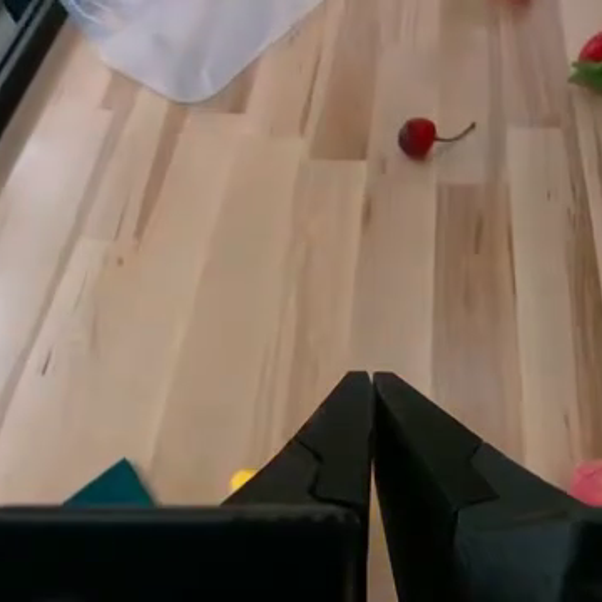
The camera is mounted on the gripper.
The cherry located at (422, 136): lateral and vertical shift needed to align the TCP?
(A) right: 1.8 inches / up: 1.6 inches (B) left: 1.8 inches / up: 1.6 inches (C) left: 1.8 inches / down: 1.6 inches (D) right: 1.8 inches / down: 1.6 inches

A

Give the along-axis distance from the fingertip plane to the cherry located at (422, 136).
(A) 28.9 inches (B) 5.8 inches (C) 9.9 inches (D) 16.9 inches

C

